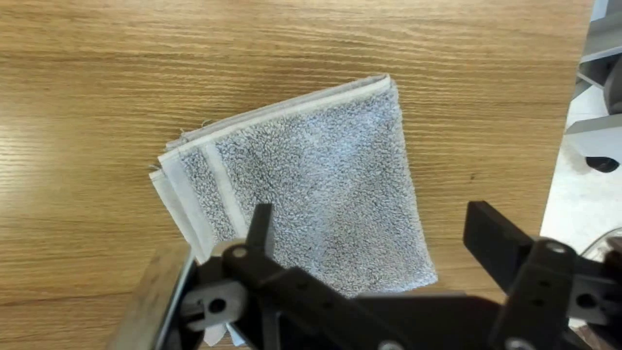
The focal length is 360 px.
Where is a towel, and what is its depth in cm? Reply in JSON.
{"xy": [305, 154], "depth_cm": 24.4}
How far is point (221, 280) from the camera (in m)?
0.109
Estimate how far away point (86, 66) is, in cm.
23.9
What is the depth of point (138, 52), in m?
0.240
